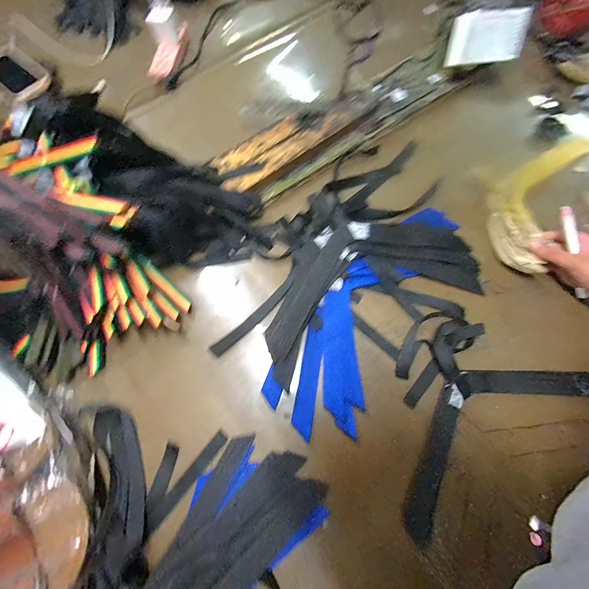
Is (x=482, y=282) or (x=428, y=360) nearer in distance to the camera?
(x=428, y=360)

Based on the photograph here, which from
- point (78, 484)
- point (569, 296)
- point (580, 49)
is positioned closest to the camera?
point (78, 484)

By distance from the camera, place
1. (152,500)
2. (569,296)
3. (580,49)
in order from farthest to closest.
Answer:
(580,49) → (569,296) → (152,500)

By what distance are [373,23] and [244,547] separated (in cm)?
96.2

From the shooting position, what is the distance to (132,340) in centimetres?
40.1

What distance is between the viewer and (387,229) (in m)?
0.443

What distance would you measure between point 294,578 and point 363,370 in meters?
0.240

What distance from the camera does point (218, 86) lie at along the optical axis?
0.890 m

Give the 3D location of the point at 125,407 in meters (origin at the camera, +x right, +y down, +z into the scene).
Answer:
(-0.215, 0.144, 0.371)

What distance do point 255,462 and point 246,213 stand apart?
0.337m

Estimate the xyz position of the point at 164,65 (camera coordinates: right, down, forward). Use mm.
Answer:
(-250, -441, 560)

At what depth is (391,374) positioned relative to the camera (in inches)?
15.20

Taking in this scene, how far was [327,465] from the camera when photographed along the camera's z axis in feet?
1.144

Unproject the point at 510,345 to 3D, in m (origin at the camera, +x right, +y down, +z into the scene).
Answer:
(0.287, 0.068, 0.386)

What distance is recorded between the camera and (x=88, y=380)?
0.377m

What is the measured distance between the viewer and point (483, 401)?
1.205ft

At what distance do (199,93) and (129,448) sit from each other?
0.971 metres

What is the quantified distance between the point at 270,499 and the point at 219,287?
28.0 centimetres

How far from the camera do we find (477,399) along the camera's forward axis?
369 mm

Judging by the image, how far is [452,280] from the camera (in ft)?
1.395

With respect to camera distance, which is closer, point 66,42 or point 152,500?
point 152,500

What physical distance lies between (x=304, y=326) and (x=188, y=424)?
0.637 ft

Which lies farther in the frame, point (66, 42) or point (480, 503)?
point (66, 42)
